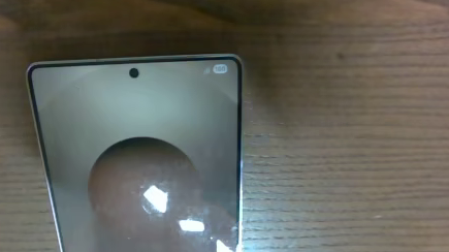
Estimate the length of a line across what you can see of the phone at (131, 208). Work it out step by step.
Actual size ≈ 7.6 cm
Edge pixels: (53, 208), (239, 208)
Size in the image = 239 − 53 = 186 px
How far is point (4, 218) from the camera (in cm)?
14.6
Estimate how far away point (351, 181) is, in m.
0.148
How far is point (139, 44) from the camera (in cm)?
12.4
